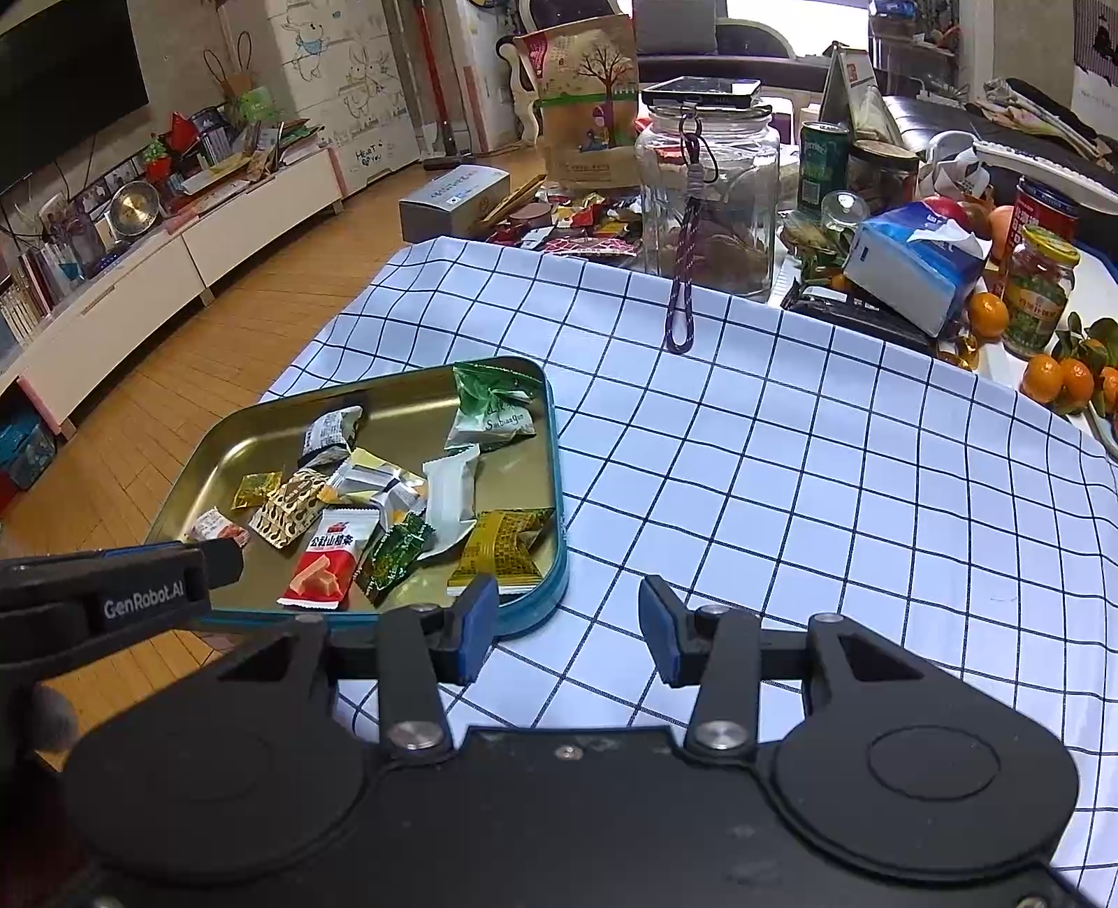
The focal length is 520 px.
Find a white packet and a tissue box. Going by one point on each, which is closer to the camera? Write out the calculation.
White packet: pixel (448, 515), depth ~ 29.9 cm
Tissue box: pixel (452, 203), depth ~ 51.4 cm
Comparison: 29.9 < 51.4
Closer: white packet
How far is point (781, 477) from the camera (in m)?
0.314
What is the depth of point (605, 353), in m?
0.397
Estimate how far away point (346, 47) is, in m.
1.646
